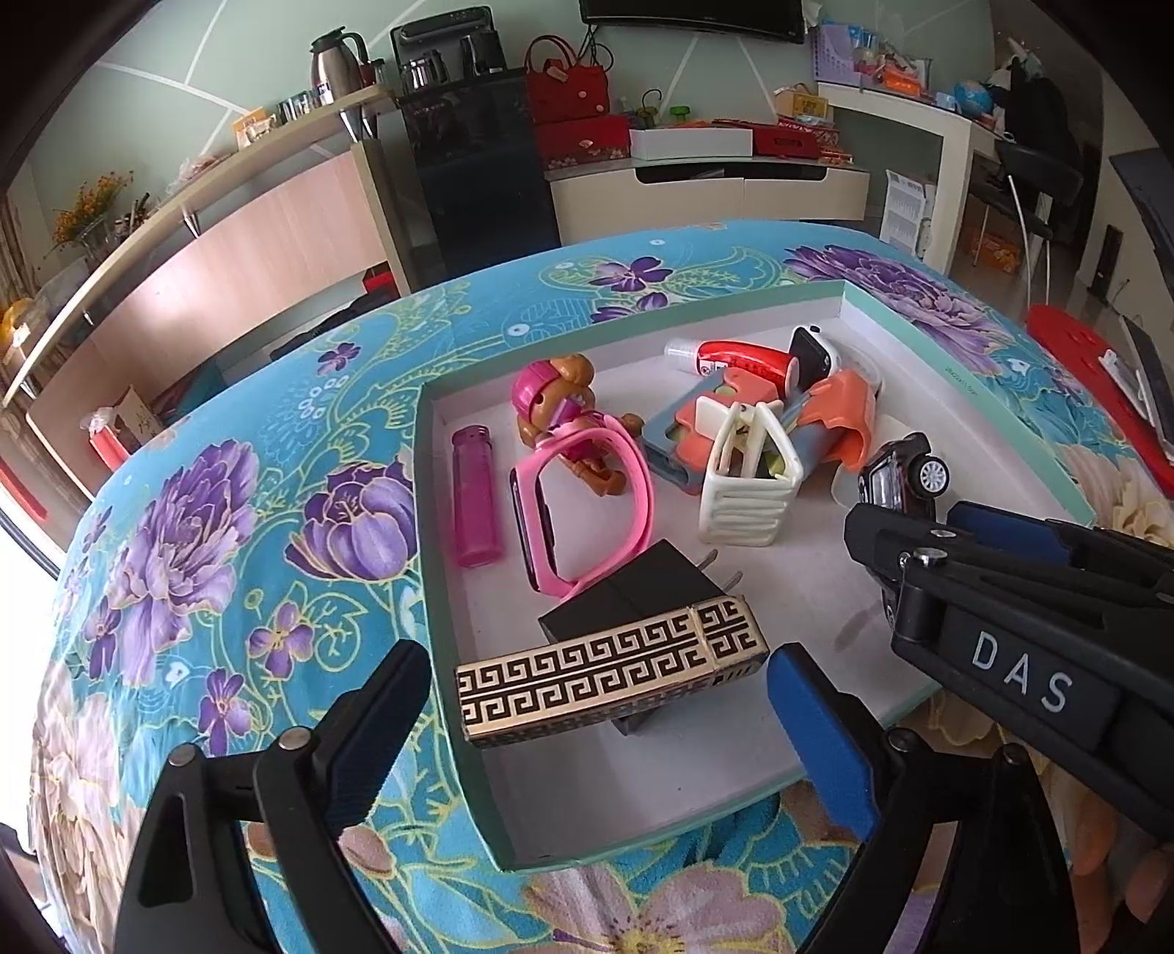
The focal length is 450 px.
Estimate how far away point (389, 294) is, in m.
1.134
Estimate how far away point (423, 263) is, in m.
1.236
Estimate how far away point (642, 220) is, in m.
1.153
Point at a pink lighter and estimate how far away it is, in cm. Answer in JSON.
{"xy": [475, 511], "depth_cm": 19.3}
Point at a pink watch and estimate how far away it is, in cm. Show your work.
Pixel: (536, 531)
Edge pixels: (517, 520), (652, 492)
Span in pixels = √((652 - 517)² + (520 - 492)²) = 138 px
True span ≈ 4.9 cm
Distance = focal length × true span / span in pixels = 450 × 4.9 / 138 = 16.0 cm
